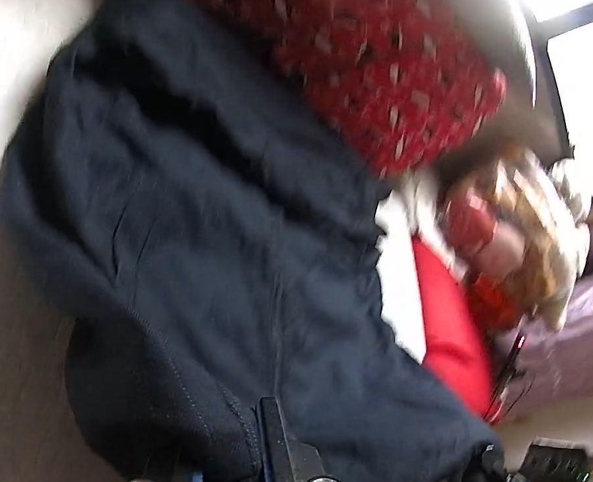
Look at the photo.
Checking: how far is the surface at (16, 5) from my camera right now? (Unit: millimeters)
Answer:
239 millimeters
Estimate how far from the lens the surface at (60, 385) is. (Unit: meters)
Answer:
0.193 meters
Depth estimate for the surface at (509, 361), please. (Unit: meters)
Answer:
1.132 meters
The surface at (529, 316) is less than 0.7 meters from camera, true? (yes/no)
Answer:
no
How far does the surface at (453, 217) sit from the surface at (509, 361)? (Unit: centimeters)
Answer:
53.4 centimeters
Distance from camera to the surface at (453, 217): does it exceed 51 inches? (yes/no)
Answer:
no
